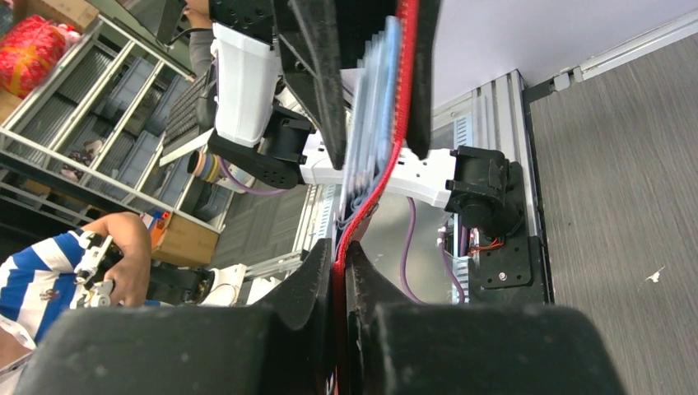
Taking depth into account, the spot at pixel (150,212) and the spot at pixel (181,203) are 0.31 metres apart.
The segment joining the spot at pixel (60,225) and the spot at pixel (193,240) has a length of 1.23 metres.
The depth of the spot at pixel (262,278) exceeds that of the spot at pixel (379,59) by 0.82 metres.
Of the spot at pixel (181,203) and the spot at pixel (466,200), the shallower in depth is the spot at pixel (466,200).
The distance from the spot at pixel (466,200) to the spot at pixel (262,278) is 0.67 metres.
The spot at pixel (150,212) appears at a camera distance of 3.51 metres.
